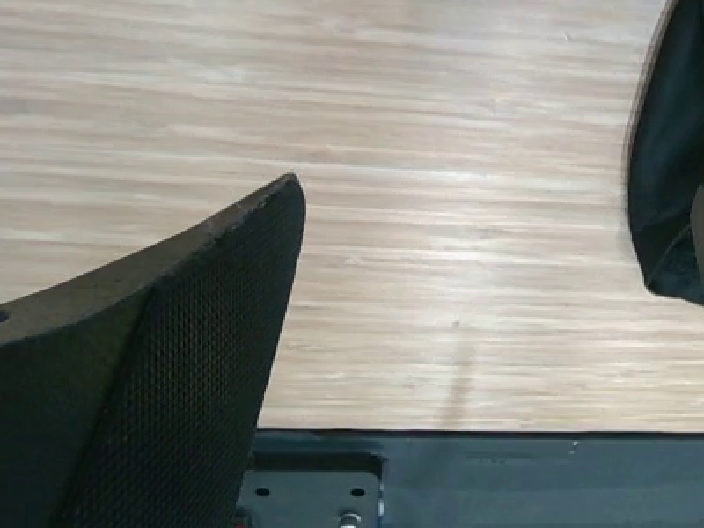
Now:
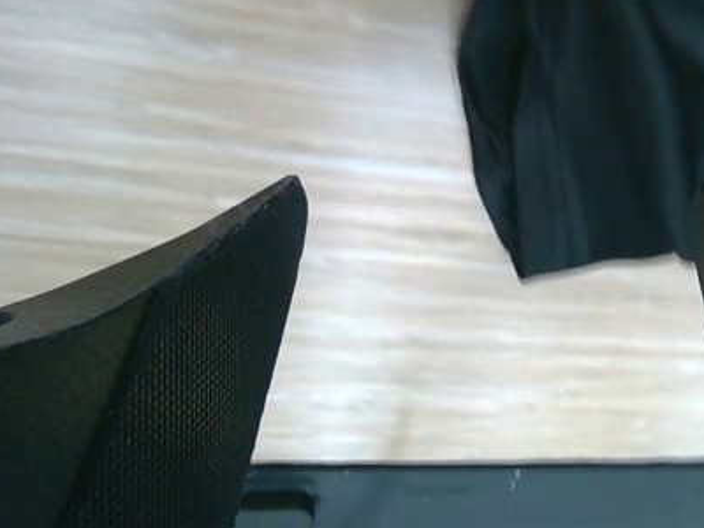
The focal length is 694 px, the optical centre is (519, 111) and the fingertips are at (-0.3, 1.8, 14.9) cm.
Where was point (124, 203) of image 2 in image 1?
[169, 213]
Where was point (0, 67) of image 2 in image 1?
[37, 100]
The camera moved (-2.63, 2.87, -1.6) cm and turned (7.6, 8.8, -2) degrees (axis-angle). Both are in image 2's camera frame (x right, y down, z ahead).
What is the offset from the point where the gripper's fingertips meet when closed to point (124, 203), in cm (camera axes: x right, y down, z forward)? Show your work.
In image 1: (169, 213)
Lens distortion: small
With the camera's turn undone = (169, 213) rotated by (-7.6, -8.8, 2) degrees = (4, 309)
Parallax in x = 4 - 124 = -120 px
Pixels from centre = 4 - 519 = -515 px
Depth = (focal length * move right - pixels from centre * move ahead) / parallax = (694 * (-2.63) - (-515) * (-1.6)) / (-120) = (-1825.22 - 824) / (-120) = -2649.22 / (-120) = 22.1 cm
Right of the camera = (x - centre x) * depth / focal length = (124 - 519) * 22.1 / 694 = -12.6 cm
Down from the camera = (y - centre y) * depth / focal length = (203 - 111) * 22.1 / 694 = 2.9 cm
Offset = (right, down, depth) - fingertips = (-12.6, 2.9, 22.1) - (-0.3, 1.8, 14.9) = (-12.3, 1.1, 7.2) cm
Between the fingers? no
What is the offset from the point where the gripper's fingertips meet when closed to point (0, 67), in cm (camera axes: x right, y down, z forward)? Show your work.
In image 1: (37, 100)
Lens distortion: small
With the camera's turn undone = (37, 100) rotated by (-7.6, -8.8, 2) degrees = (-146, 176)
Parallax in x = -146 - 0 = -146 px
Pixels from centre = -146 - 519 = -665 px
Depth = (focal length * move right - pixels from centre * move ahead) / parallax = (694 * (-2.63) - (-665) * (-1.6)) / (-146) = (-1825.22 - 1064) / (-146) = -2889.22 / (-146) = 19.8 cm
Right of the camera ~ -15.0 cm
Down from the camera ~ -1.3 cm
Offset = (right, down, depth) - fingertips = (-15.0, -1.3, 19.8) - (-0.3, 1.8, 14.9) = (-14.7, -3.1, 4.9) cm
Between the fingers? no
